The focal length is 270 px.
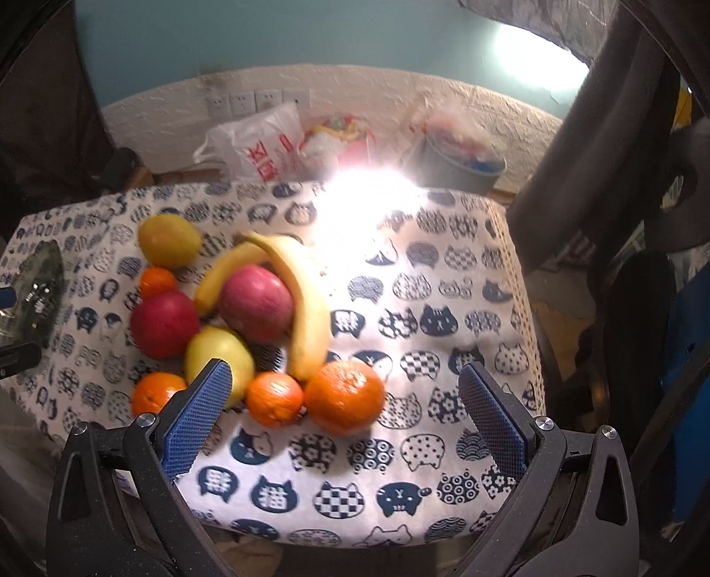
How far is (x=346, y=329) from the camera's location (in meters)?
0.28

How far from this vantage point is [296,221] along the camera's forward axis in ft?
1.05

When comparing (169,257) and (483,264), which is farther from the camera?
(483,264)

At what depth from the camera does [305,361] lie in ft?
0.76

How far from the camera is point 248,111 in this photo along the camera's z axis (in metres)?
0.70

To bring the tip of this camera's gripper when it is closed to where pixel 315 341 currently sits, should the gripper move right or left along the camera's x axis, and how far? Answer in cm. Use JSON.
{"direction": "left", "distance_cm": 2.6}

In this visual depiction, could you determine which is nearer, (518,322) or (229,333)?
(229,333)

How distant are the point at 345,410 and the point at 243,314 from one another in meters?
0.12

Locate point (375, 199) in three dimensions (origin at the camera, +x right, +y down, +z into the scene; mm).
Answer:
(40, -110, 328)

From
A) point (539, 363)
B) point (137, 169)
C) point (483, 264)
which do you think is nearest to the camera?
point (539, 363)

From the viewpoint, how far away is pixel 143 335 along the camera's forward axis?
198 millimetres

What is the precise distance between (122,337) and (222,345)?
157mm

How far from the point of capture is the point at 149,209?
32.4 cm

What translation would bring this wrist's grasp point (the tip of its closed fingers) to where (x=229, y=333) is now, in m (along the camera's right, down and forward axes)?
(-0.100, 0.003, 0.093)

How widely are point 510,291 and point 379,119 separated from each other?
0.69 metres

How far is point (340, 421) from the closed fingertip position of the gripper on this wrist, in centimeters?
8.7

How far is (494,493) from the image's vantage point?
0.579ft

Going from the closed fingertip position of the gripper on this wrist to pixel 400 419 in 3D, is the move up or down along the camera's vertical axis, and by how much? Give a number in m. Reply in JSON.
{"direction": "down", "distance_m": 0.086}

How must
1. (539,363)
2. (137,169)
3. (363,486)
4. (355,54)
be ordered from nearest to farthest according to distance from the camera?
(363,486) < (539,363) < (355,54) < (137,169)

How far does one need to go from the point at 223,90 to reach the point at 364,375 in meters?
0.89

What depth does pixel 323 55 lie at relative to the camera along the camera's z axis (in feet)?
1.80

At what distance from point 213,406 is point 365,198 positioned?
0.30 meters

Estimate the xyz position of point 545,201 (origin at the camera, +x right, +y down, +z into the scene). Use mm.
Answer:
(271, -116, 280)

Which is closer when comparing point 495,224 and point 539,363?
point 539,363

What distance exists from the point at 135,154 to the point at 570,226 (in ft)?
4.37

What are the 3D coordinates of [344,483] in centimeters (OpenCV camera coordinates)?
(0.1, 16.6, 19.0)

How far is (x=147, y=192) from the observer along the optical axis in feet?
1.10
